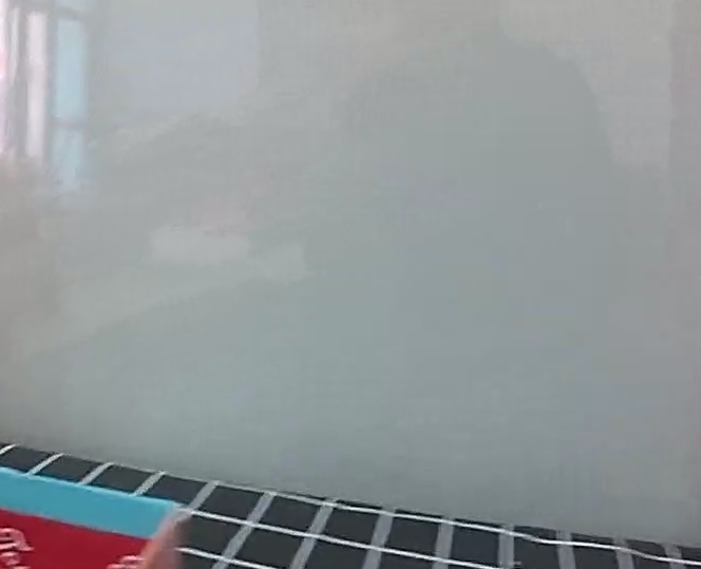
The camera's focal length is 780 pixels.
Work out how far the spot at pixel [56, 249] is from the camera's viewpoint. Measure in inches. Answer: 22.0 in
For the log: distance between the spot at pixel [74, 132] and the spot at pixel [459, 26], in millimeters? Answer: 283 mm
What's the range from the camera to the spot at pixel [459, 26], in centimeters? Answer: 50.0 cm
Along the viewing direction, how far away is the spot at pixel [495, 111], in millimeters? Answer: 503 mm
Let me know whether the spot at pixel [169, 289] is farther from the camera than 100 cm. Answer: no
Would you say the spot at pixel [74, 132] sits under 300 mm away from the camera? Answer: no
